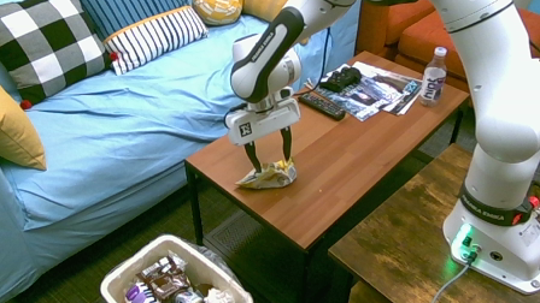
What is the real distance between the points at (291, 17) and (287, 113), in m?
0.365
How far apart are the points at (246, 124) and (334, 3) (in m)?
0.409
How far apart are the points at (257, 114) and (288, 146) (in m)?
0.138
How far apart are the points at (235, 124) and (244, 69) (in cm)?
19.1
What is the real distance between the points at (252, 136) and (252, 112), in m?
0.061
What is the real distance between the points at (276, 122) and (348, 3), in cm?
41.3
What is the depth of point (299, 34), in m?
0.935
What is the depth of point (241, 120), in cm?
116.7
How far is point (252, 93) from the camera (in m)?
1.023
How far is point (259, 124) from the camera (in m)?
1.196
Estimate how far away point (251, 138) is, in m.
1.190
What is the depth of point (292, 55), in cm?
109.2
